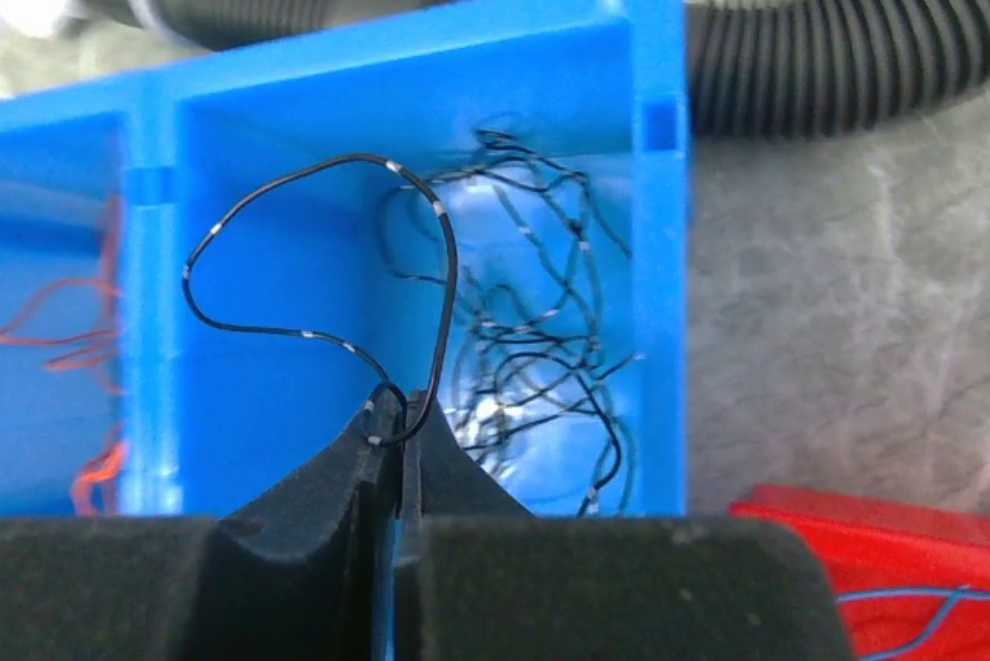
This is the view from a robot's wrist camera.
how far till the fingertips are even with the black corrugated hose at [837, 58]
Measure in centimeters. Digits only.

10.5

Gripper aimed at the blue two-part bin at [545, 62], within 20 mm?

No.

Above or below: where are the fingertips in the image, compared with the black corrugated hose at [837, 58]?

Below.

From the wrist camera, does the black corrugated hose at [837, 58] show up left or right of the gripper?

right

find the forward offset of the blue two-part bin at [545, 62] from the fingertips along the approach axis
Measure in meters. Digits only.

0.080

